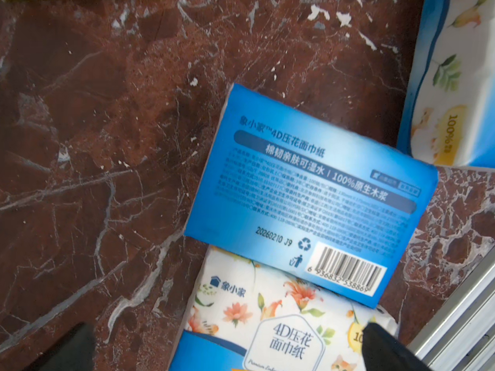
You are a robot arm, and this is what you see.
Input: Give me the longest visible dimension of the paler blue tissue pack at pixel (312, 199). (in cm)
Output: I'd guess 12.7 cm.
Input: camera to the paler blue tissue pack at pixel (312, 199) distance pls
(in cm)
Output: 15.3 cm or so.
Input: Let's figure out how wide the paler blue tissue pack at pixel (312, 199) is. (in cm)
Output: Roughly 8.4 cm.
